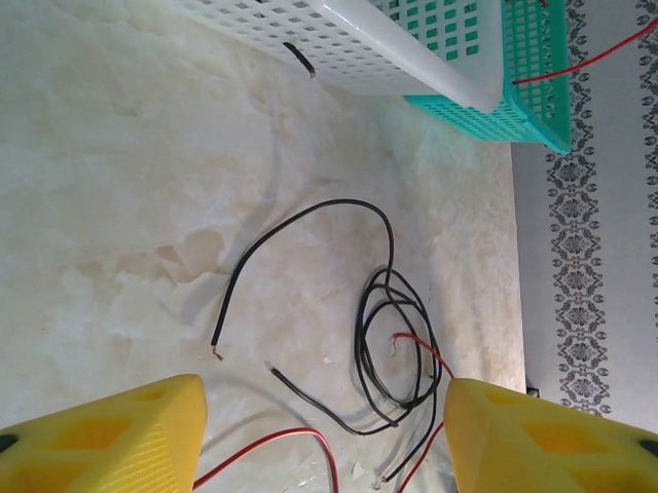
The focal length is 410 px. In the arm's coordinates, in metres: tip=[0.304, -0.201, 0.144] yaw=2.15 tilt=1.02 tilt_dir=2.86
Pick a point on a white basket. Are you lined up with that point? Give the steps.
White basket: pixel (371, 46)
Where the gripper would land if it went straight down: (95, 351)
Offset right in the image ≈ 0.057 m
Offset up in the image ≈ 0.129 m
Image right, in the arm's axes = (cos(yaw), sin(yaw)) = (cos(2.15), sin(2.15)) = (-0.547, 0.837)
Image up, in the arm's axes = (-sin(yaw), cos(yaw)) = (-0.837, -0.547)
Move = offset right * image right + offset up * image up = 0.057 * (-0.547, 0.837) + 0.129 * (-0.837, -0.547) = (-0.139, -0.023) m
New position = tip + move = (0.304, -0.201) + (-0.139, -0.023) = (0.165, -0.224) m
Length of the move = sqrt((-0.139)^2 + (-0.023)^2) = 0.141 m
Lined up (within 0.02 m)? 0.141 >= 0.02, so no
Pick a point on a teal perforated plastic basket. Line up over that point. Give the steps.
Teal perforated plastic basket: pixel (533, 113)
Where the gripper would land if it went straight down: (95, 351)
Offset right in the image ≈ 0.293 m
Offset up in the image ≈ 0.187 m
Image right, in the arm's axes = (cos(yaw), sin(yaw)) = (cos(2.15), sin(2.15)) = (-0.547, 0.837)
Image up, in the arm's axes = (-sin(yaw), cos(yaw)) = (-0.837, -0.547)
Move = offset right * image right + offset up * image up = 0.293 * (-0.547, 0.837) + 0.187 * (-0.837, -0.547) = (-0.317, 0.143) m
New position = tip + move = (0.304, -0.201) + (-0.317, 0.143) = (-0.013, -0.058) m
Length of the move = sqrt((-0.317)^2 + 0.143^2) = 0.348 m
Already lined up (within 0.02 m)? 0.348 >= 0.02, so no
